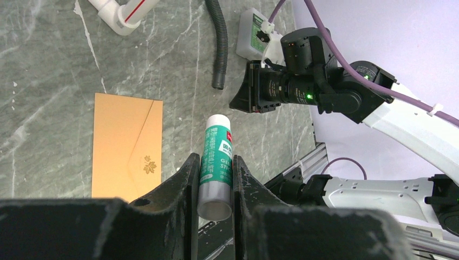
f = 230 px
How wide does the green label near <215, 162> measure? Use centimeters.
1.7 centimeters
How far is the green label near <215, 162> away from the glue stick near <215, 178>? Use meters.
0.012 meters
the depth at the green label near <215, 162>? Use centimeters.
12.9 centimeters
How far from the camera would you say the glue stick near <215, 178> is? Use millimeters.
120 millimeters
